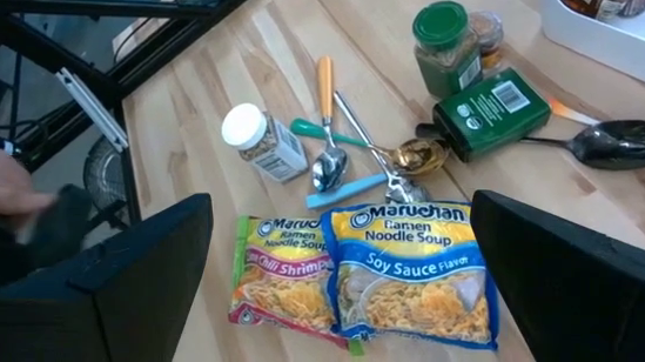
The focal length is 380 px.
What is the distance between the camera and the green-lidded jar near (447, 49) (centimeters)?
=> The camera is 31 centimeters from the green-lidded jar near (447, 49).
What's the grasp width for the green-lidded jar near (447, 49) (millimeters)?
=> I'd say 52 millimeters.
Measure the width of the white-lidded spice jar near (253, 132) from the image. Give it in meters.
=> Best guess: 0.05 meters.
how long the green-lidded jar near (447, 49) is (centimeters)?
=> around 8 centimeters
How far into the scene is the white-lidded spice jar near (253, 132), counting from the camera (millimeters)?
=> That's 359 millimeters.
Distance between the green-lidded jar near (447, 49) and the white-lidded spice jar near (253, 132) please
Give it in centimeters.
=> approx 18 centimeters
